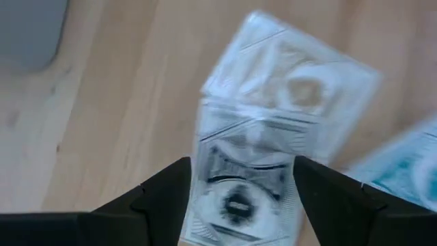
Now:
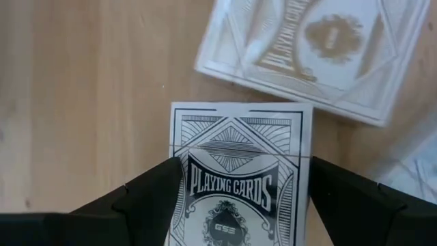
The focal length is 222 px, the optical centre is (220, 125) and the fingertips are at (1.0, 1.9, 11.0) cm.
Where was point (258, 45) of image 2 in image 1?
[251, 85]
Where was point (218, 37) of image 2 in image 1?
[223, 74]
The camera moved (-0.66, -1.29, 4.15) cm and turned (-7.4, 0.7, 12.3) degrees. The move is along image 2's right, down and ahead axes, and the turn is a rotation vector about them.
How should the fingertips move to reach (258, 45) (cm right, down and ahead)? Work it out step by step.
Match in image 1: (251, 85)
Lens distortion: small
With the camera's turn undone = (251, 85) rotated by (7.4, -0.7, -12.3) degrees = (237, 49)
Parallax in x = 237 - 258 = -21 px
Pixels from centre = 237 - 220 = 17 px
Depth = (focal length * move right - pixels from centre * move ahead) / parallax = (222 * (-0.66) - 17 * 4.15) / (-21) = (-146.52 - 70.55) / (-21) = -217.07 / (-21) = 10.3 cm
Right of the camera = (x - centre x) * depth / focal length = (258 - 220) * 10.3 / 222 = 1.8 cm
Down from the camera = (y - centre y) * depth / focal length = (45 - 125) * 10.3 / 222 = -3.7 cm
From the fingertips = (right, down, depth) - fingertips = (1.8, -3.7, 10.3) - (1.0, 1.9, 11.0) = (0.8, -5.6, -0.7) cm
Between the fingers? no
